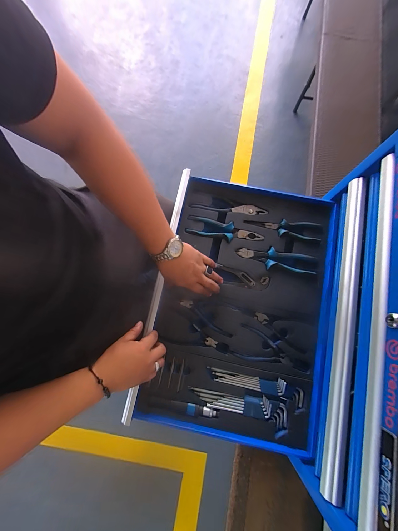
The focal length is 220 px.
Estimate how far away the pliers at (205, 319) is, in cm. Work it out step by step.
Edge pixels: (182, 300), (229, 337)
True size across the view ≈ 14.5 cm
Size in the image = √((229 − 182)² + (337 − 300)²) = 60 px
Depth = focal length × true size ÷ size in the image = 220 × 14.5 ÷ 60 = 53.2 cm
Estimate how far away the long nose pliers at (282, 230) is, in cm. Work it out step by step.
Edge pixels: (244, 222), (323, 232)
True size across the view ≈ 20.4 cm
Size in the image = √((323 − 244)² + (232 − 222)²) = 80 px
Depth = focal length × true size ÷ size in the image = 220 × 20.4 ÷ 80 = 56.1 cm
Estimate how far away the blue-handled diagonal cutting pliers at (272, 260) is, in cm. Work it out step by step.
Edge pixels: (235, 253), (318, 262)
True size across the view ≈ 20.7 cm
Size in the image = √((318 − 235)² + (262 − 253)²) = 83 px
Depth = focal length × true size ÷ size in the image = 220 × 20.7 ÷ 83 = 54.9 cm
